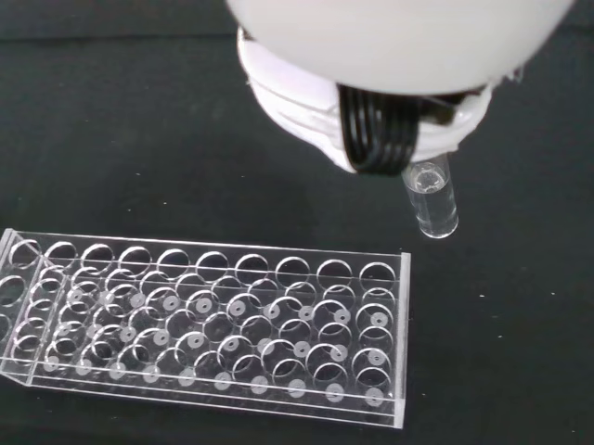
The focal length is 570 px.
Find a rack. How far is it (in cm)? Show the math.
Pixel: (210, 328)
Edges: (198, 404), (207, 243)
Apparent span = sqrt((207 - 198)^2 + (404 - 243)^2) = 161 px
Real span ≈ 11.4 cm
Depth = focal length * real span / apparent span = 570 * 11.4 / 161 = 40.4 cm
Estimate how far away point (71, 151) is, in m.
0.480
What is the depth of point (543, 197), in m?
0.406
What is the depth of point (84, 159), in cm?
47.3
